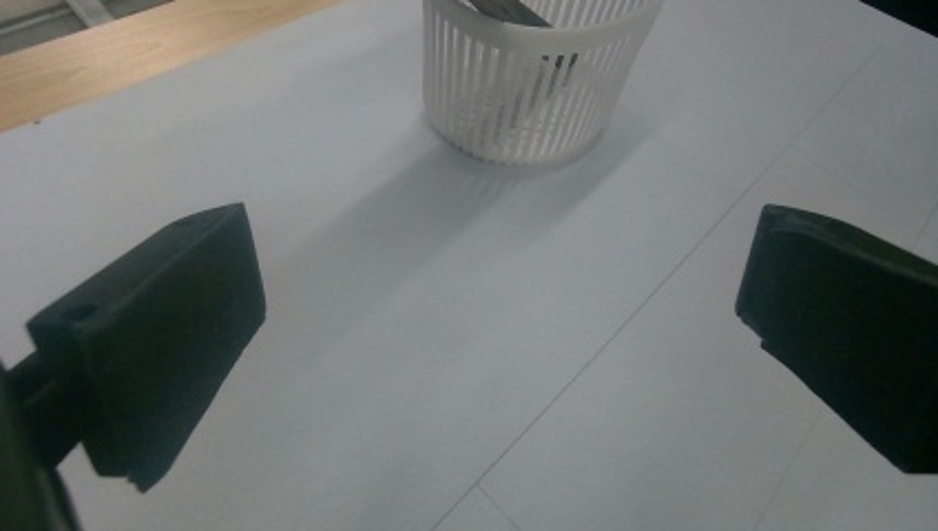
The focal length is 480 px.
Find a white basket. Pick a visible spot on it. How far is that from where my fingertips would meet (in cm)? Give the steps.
Where the fingertips would meet: at (490, 244), depth ≈ 10.8 cm
White basket: at (523, 82), depth ≈ 22.5 cm
Ahead = object depth - fingertip depth = 22.5 - 10.8 = 11.7 cm
Right of the fingertips ≈ 2.1 cm
Down from the fingertips ≈ -8.1 cm
Total distance = √(ahead² + right² + down²) = √(11.7² + 2.1² + (-8.1)²) = 14.4 cm
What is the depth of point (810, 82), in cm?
36.5
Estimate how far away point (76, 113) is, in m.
0.270
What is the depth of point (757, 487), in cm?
20.6
